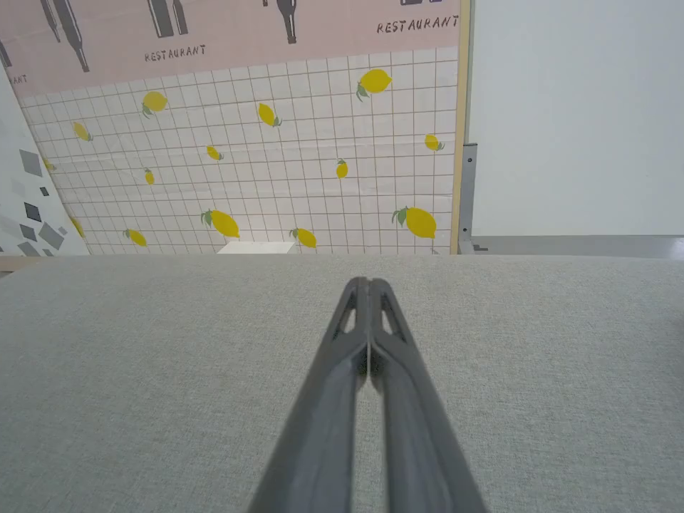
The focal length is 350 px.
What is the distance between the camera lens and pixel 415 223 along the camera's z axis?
3.093ft

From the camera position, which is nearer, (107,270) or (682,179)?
(107,270)

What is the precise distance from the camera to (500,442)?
203 mm

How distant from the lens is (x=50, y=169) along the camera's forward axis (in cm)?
113.5

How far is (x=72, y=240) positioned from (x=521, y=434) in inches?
60.02

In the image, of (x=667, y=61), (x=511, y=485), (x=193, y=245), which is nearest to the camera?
(x=511, y=485)

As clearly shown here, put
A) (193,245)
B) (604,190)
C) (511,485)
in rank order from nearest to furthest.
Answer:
(511,485) < (604,190) < (193,245)

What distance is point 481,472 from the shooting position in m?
0.19

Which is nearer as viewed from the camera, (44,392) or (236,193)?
(44,392)

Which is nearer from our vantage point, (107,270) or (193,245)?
(107,270)

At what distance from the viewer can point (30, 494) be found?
0.21 meters

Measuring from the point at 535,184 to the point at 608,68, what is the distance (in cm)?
32.7

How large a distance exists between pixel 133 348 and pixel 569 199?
1.11 metres

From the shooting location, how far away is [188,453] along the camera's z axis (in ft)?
0.74

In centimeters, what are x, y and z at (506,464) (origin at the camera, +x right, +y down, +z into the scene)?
(9.3, 11.7, 19.1)

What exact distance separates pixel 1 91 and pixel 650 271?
159.8cm

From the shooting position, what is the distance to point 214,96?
2.973 ft

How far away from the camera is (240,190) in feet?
3.35

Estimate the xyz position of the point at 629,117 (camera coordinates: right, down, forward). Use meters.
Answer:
(0.751, -0.365, 0.862)

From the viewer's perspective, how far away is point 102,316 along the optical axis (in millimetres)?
390

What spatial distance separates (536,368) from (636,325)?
4.38 inches

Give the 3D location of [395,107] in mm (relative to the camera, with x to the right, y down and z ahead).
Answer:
(127, -352, 821)

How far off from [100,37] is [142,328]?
36.83 inches
